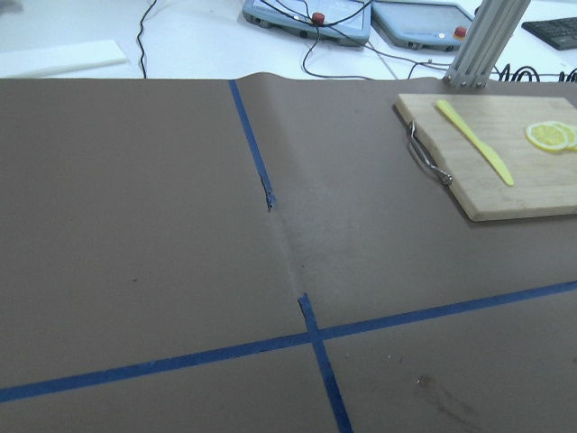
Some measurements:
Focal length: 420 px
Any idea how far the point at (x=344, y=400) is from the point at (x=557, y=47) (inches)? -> about 50.9in
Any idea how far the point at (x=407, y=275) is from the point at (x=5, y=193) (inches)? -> about 15.9in
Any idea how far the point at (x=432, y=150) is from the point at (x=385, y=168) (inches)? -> about 3.0in
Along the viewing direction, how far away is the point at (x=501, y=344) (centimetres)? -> about 38.8cm
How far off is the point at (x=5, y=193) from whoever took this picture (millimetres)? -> about 405mm
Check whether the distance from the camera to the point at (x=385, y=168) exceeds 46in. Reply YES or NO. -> NO
